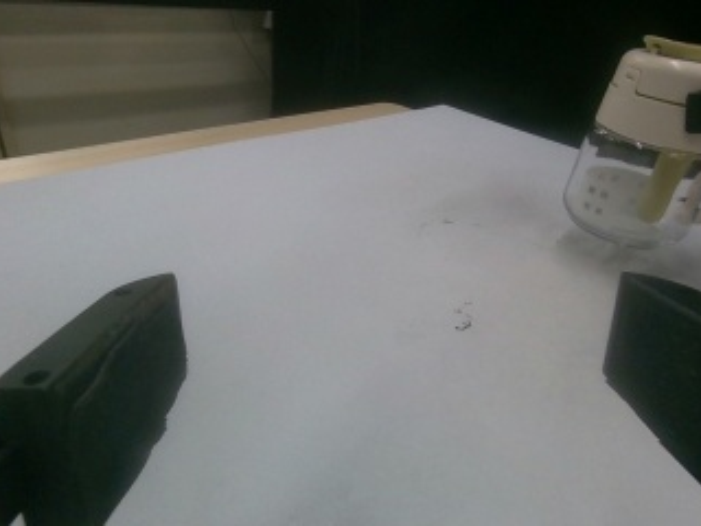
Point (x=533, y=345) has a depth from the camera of 263mm.
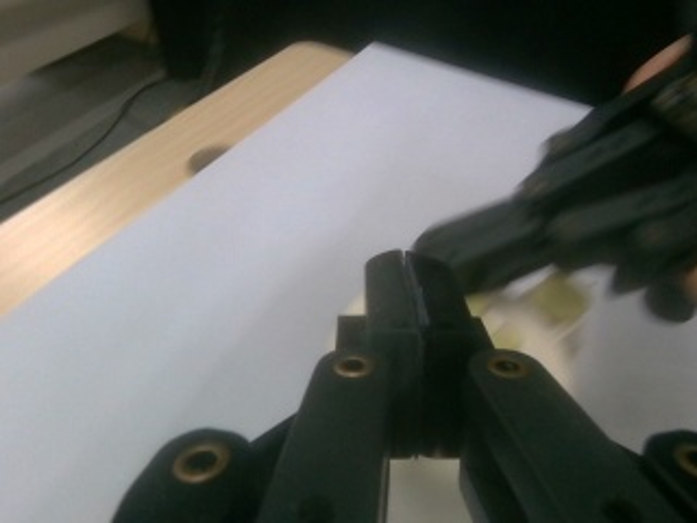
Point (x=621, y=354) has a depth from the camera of 281mm.
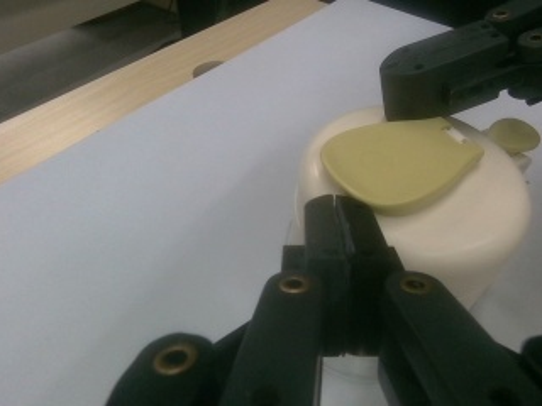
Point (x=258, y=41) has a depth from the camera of 463mm.
